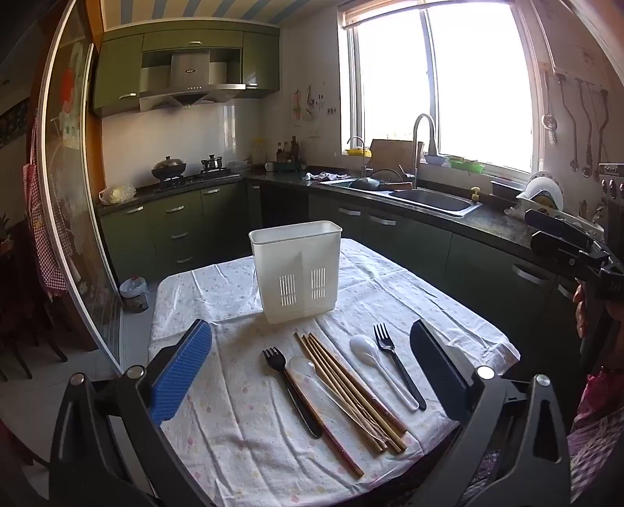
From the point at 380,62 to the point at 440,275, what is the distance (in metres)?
1.571

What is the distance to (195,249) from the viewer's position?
74.32 inches

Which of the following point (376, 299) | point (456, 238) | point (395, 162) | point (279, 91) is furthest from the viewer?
point (279, 91)

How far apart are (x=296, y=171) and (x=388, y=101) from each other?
3.298 ft

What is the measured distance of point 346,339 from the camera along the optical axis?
1.246ft

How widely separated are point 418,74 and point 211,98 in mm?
1805

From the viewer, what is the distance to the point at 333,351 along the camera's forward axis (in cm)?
35.6

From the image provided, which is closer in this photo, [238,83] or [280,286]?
[280,286]

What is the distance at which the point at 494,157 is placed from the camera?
96.8cm

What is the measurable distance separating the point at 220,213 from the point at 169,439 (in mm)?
1916

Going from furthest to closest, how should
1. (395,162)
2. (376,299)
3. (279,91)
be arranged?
(279,91) > (395,162) > (376,299)

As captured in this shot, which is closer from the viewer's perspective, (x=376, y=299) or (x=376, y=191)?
(x=376, y=299)

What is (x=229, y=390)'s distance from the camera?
0.923ft

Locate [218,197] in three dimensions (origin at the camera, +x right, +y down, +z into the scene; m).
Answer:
(-0.762, -0.483, 1.853)

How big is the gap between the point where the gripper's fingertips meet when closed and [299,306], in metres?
0.290

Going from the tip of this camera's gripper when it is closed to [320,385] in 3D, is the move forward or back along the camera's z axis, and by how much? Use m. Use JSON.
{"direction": "forward", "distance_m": 0.165}

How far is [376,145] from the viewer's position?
1.473 m

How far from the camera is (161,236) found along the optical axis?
5.429 ft

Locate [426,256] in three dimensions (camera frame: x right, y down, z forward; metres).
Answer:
(0.430, 0.004, 0.813)

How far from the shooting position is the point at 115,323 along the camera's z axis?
118.1cm

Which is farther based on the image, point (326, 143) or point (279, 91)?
point (279, 91)

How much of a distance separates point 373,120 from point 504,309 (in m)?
1.542

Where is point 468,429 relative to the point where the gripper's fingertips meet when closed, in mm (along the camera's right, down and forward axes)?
(42, 11, -90)

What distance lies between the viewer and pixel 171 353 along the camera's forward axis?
7.7 cm

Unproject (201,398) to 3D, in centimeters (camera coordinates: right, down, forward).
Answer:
(-15.0, 19.7, 26.3)

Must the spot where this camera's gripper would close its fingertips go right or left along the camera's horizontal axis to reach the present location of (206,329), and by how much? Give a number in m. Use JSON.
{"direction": "left", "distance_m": 0.048}

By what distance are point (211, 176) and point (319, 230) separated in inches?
73.28
